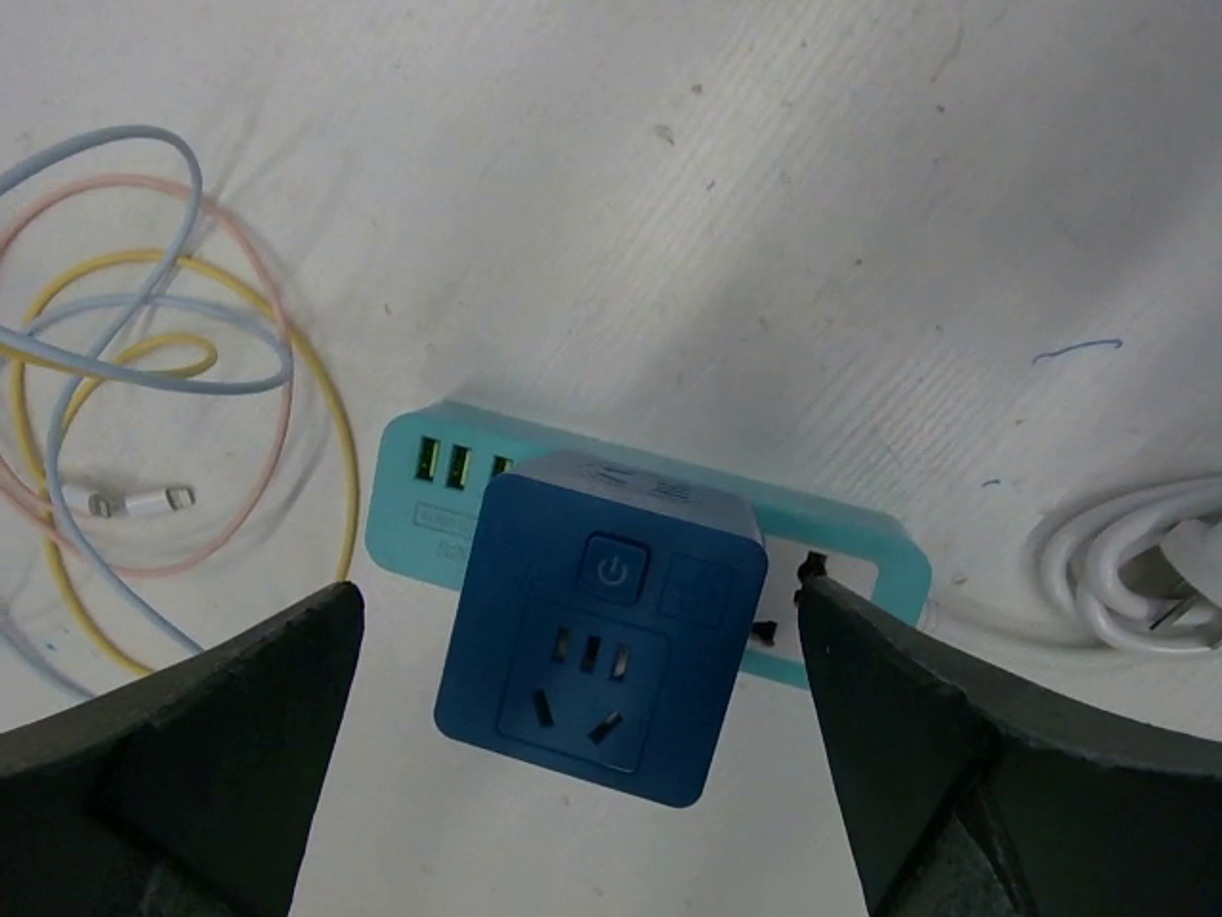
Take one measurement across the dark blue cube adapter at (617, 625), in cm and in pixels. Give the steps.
Real span ≈ 5.8 cm
Opposite edges: (465, 581), (740, 661)
Apparent span = √((740 − 465)² + (661 − 581)²) = 286 px
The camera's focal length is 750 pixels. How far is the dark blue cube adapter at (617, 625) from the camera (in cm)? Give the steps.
Distance from the camera = focal length × real span ÷ apparent span = 750 × 5.8 ÷ 286 = 15.2 cm
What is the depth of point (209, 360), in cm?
24.9
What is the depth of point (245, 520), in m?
0.257
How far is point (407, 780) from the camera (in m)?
0.266
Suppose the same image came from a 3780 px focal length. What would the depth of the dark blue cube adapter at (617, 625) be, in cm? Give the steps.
Distance from the camera = focal length × real span ÷ apparent span = 3780 × 5.8 ÷ 286 = 76.7 cm
